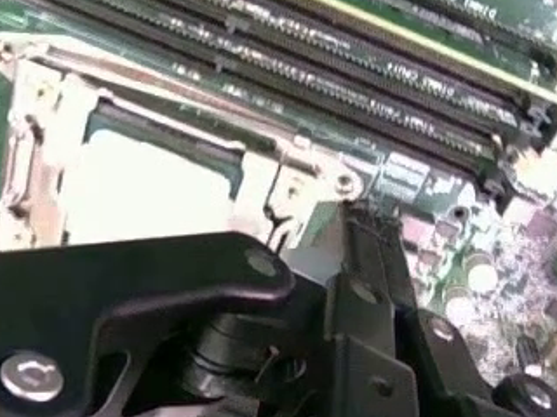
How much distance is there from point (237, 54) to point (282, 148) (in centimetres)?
2.6

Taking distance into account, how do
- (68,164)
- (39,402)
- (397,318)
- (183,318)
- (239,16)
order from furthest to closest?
(68,164)
(239,16)
(397,318)
(183,318)
(39,402)

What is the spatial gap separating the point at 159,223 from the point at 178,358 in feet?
0.287

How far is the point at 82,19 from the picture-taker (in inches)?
6.85

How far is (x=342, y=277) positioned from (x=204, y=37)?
77 mm

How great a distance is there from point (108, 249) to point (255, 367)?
1.20 inches

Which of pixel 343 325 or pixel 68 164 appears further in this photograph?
pixel 68 164

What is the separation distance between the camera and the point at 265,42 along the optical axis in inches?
6.71

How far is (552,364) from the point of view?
206mm

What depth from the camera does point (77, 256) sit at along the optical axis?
9.6cm

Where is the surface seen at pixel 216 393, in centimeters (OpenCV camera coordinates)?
(-1.0, 3.0, 10.9)

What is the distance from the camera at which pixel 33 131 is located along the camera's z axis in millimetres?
188

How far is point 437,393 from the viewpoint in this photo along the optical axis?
0.105 meters

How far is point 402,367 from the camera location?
0.100 m

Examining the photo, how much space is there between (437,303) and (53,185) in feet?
0.374

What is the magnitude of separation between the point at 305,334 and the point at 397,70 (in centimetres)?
8.2

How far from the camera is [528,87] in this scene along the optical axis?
0.492 ft

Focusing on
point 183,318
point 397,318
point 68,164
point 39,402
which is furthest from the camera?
point 68,164

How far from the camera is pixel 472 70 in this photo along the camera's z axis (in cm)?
16.8

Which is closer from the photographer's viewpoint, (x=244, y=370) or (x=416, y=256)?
(x=244, y=370)

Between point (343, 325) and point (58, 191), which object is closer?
point (343, 325)

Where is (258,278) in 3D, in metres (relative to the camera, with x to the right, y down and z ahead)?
(-0.003, 0.012, 0.112)

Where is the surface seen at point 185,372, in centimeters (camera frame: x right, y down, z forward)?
(-1.5, 2.6, 10.9)
